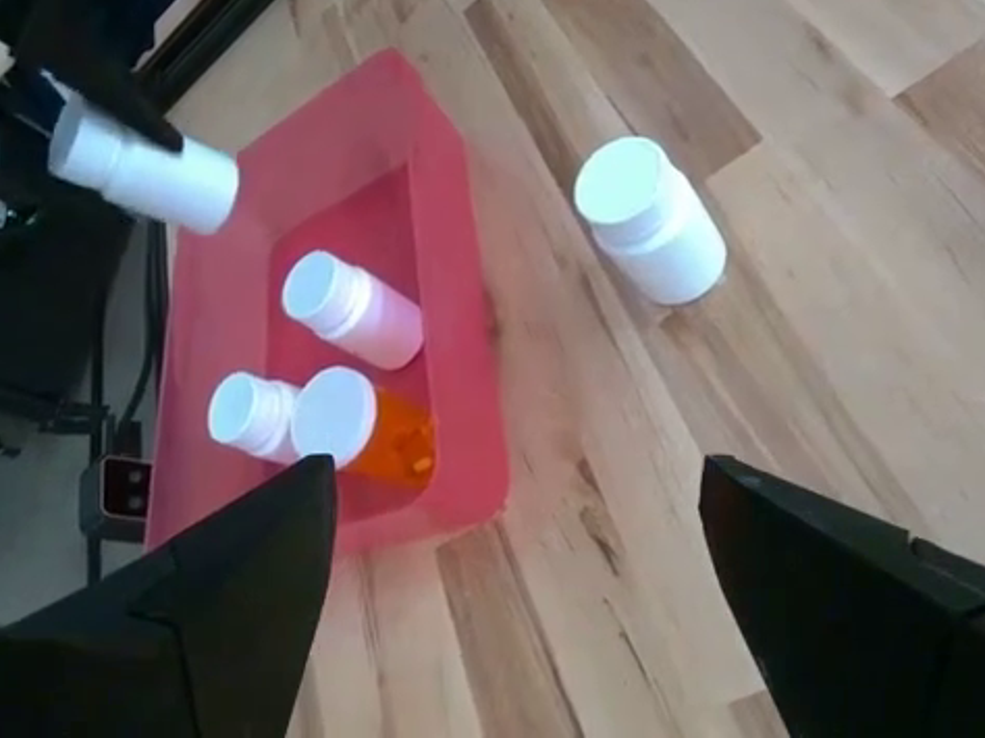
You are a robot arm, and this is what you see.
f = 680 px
The side-to-side move that centers the gripper on the red basket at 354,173 is 8 cm left.
The side-to-side move that centers the gripper on the white bottle at 634,198 is 5 cm right.
The red basket appears at a camera distance of 43 cm.
In the gripper's frame, the red basket sits relative to its pointing line, up or down, at 2 cm up.
